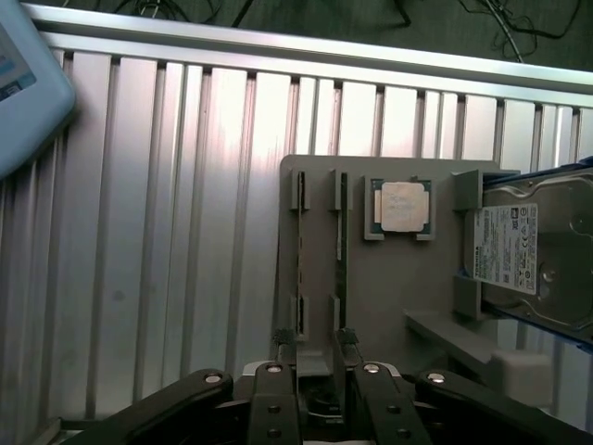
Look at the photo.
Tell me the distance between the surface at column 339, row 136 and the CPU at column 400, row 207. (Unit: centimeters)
About 8.5 cm.
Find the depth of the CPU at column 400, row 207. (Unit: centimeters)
About 31.9 cm.
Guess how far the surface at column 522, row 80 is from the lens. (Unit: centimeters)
About 35.3 cm.
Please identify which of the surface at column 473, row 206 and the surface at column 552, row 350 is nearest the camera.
The surface at column 473, row 206.
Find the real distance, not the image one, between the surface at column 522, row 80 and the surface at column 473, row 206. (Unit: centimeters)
About 15.2 cm.
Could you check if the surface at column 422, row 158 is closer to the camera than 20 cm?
No.
